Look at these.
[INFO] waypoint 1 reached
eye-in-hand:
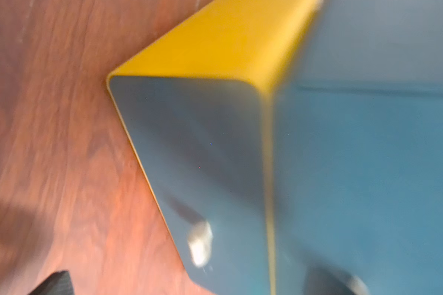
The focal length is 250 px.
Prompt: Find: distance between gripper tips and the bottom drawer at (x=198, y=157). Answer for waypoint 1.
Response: 4.4 cm from the fingertips.

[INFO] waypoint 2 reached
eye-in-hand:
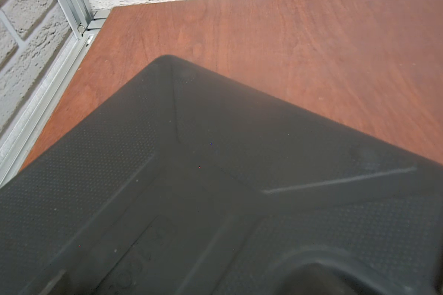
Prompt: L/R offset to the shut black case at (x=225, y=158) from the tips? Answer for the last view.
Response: That's 1.7 cm right.

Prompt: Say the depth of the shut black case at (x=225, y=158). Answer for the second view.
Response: The depth is 12.8 cm.

